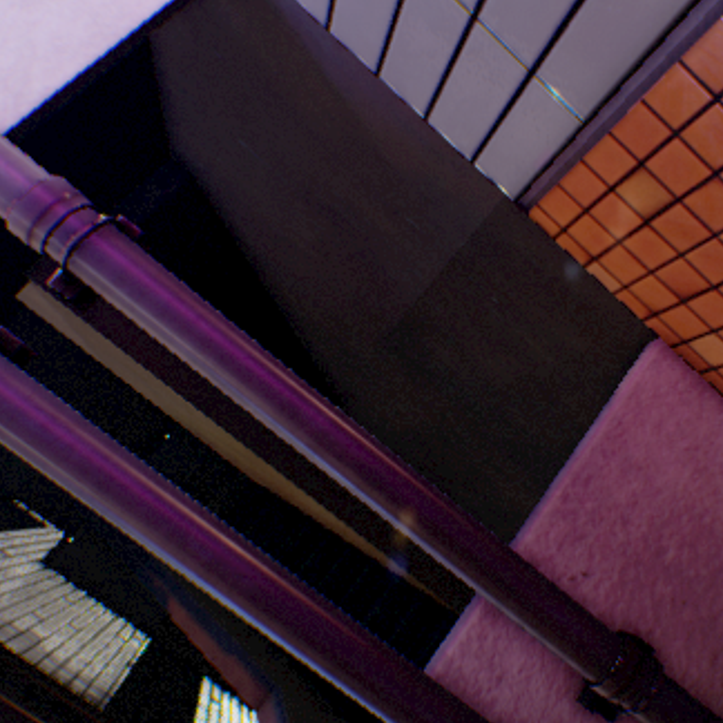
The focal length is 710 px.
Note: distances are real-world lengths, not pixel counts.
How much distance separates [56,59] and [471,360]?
10.1ft

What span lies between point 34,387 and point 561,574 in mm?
2099

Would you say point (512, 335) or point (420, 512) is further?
point (512, 335)

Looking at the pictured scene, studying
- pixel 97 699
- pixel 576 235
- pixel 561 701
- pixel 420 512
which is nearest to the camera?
pixel 420 512

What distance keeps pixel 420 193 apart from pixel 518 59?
1.27 m

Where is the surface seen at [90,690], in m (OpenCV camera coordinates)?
(-2.09, 2.65, 6.10)

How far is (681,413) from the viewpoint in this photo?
3204 mm

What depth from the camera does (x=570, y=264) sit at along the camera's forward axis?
332 cm

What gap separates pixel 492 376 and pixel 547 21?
10.1 ft

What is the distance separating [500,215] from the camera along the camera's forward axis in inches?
135

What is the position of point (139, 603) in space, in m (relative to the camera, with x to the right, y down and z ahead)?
(-2.57, 2.95, 9.16)

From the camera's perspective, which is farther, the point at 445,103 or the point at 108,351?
the point at 108,351

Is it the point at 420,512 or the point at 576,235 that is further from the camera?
the point at 576,235

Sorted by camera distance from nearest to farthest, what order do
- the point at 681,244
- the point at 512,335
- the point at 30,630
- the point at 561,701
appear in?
the point at 681,244 < the point at 561,701 < the point at 512,335 < the point at 30,630

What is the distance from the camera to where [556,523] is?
9.86 ft

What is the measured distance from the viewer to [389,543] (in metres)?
5.55

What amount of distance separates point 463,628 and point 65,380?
1041cm

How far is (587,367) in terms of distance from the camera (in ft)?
13.1

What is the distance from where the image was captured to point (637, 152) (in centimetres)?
248

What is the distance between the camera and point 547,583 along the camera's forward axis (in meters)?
2.54

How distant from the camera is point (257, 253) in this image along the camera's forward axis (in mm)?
6613

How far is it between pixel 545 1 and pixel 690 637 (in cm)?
268

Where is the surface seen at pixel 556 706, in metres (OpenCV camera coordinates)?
(0.83, 1.46, 2.85)
